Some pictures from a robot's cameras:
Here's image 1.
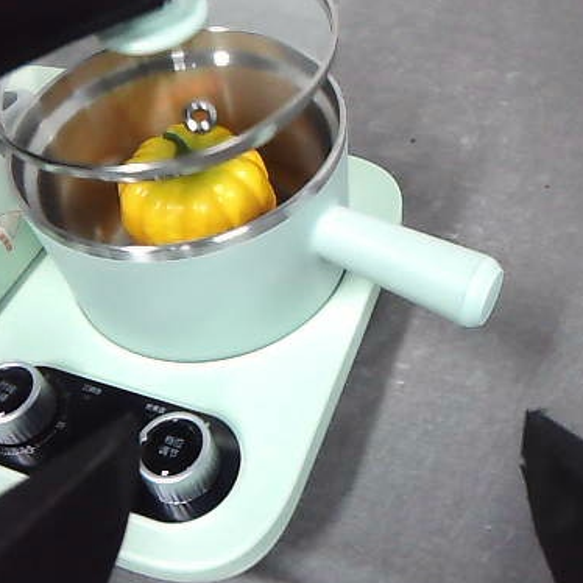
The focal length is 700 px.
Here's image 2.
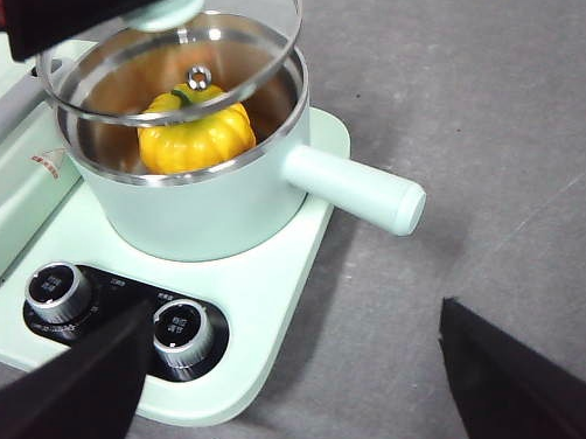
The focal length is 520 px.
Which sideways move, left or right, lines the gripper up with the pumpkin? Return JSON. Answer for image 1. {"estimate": "left"}
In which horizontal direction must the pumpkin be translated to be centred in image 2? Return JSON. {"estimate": "right"}
